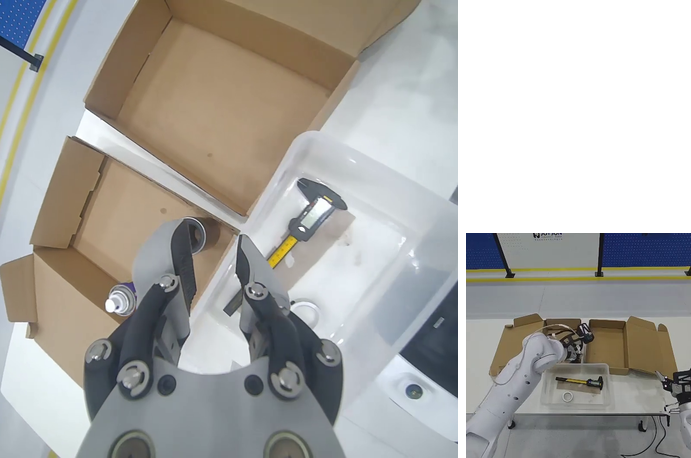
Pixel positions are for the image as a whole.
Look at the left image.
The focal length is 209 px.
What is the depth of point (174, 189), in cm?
35.0
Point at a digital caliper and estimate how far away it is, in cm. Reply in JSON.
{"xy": [314, 211], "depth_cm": 27.6}
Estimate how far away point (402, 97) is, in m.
0.248
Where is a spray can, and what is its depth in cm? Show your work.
Pixel: (121, 298)
Endpoints: (120, 283), (120, 315)
Apparent span = 315 - 283 = 32 px
Actual span ~ 4.2 cm
Distance = focal length * actual span / apparent span = 209 * 4.2 / 32 = 27.4 cm
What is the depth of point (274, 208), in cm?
30.2
